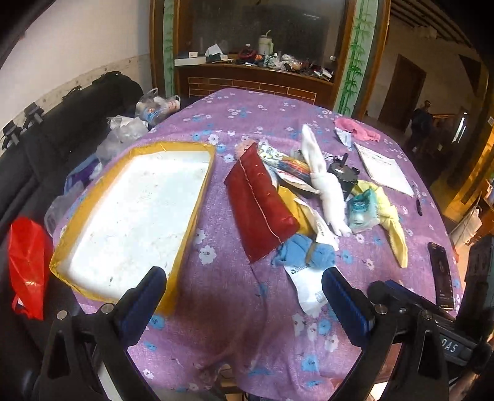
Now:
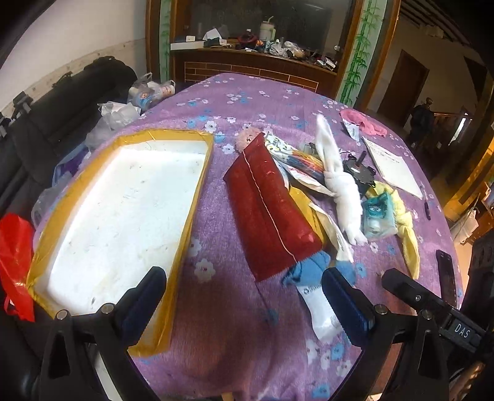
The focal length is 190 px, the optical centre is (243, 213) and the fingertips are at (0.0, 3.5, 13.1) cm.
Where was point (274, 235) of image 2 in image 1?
[264, 223]
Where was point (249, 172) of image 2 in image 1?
[244, 175]
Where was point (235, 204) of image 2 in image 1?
[233, 202]
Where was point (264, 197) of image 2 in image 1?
[255, 194]
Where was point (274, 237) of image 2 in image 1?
[264, 225]
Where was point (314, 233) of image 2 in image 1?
[295, 219]
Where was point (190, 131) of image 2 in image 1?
[195, 143]
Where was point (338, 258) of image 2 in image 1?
[318, 241]
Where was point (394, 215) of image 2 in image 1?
[376, 208]
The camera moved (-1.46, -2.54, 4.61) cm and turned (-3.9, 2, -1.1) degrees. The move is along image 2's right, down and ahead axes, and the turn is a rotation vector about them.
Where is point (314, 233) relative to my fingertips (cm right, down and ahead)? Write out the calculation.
Match in image 1: (295, 219)
Lens distortion: too large to triangulate
Estimated depth ≈ 15.7 cm
Right of the camera ≈ 6.2 cm
Down from the camera ≈ 1.8 cm
From the fingertips = (right, down, depth) - fingertips = (6.2, 1.8, 15.7) - (0.0, 3.5, 13.1) = (6.2, -1.7, 2.6) cm
Between the fingers? no
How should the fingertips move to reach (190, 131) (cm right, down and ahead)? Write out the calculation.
Match in image 1: (195, 143)
Lens distortion: small
Without the rotation = (195, 143) rotated by (3.9, -2, 1.1) degrees = (188, 126)
Shift in y = 126 - 131 = -5 px, too small to triangulate
Estimated depth ≈ 27.5 cm
Right of the camera ≈ -8.5 cm
Down from the camera ≈ -13.0 cm
From the fingertips = (right, down, depth) - fingertips = (-8.5, -13.0, 27.5) - (0.0, 3.5, 13.1) = (-8.5, -16.5, 14.4) cm
Between the fingers? no
